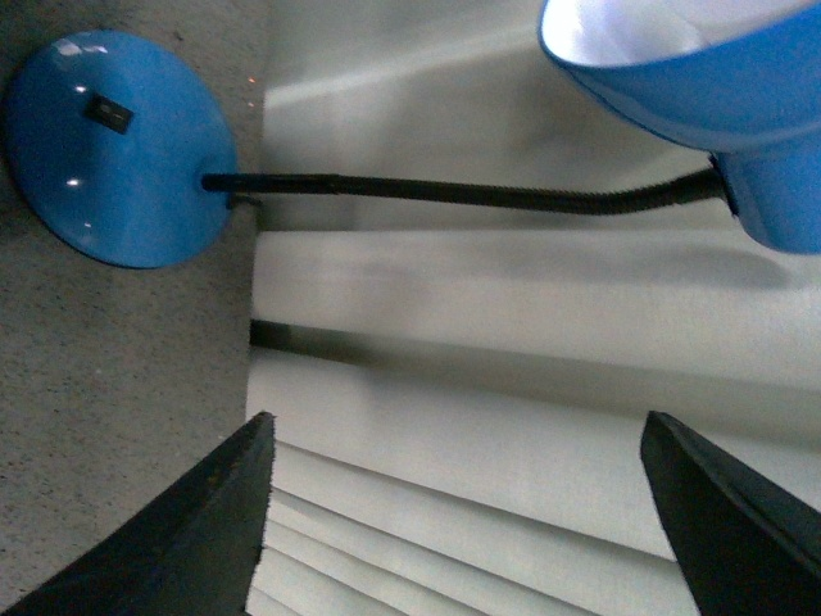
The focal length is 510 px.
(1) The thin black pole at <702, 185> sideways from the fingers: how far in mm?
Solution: right 100 millimetres
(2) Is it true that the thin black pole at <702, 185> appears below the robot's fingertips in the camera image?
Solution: no
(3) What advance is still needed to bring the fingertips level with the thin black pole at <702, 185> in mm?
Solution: 112 millimetres
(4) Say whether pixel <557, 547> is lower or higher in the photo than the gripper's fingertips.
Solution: lower
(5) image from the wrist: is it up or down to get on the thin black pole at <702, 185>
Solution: up
